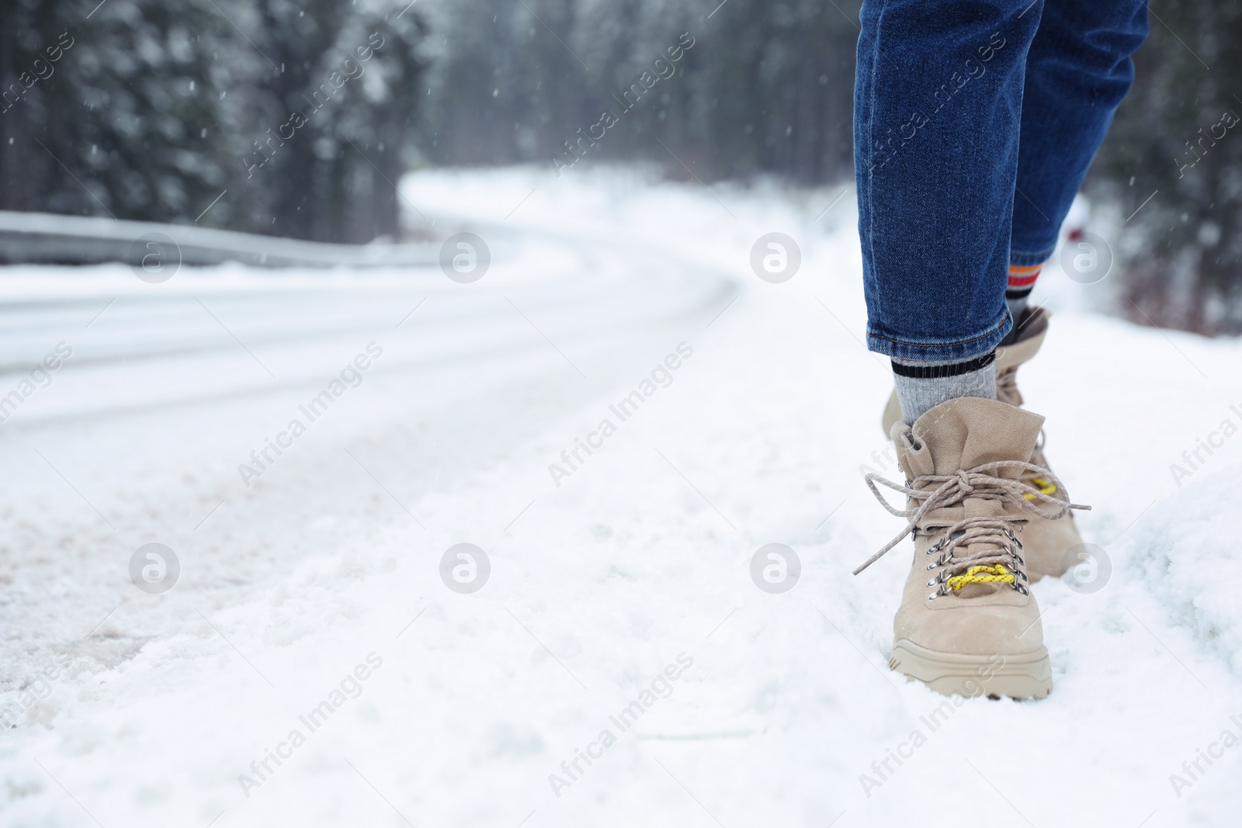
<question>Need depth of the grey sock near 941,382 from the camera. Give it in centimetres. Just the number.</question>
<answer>62.6</answer>
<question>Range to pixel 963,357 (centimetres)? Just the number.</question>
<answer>61.2</answer>
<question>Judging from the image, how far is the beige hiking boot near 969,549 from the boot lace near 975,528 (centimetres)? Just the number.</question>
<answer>1.6</answer>
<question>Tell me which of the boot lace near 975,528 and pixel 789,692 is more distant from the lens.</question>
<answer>boot lace near 975,528</answer>
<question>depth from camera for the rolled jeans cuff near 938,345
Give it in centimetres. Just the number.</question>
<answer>61.2</answer>
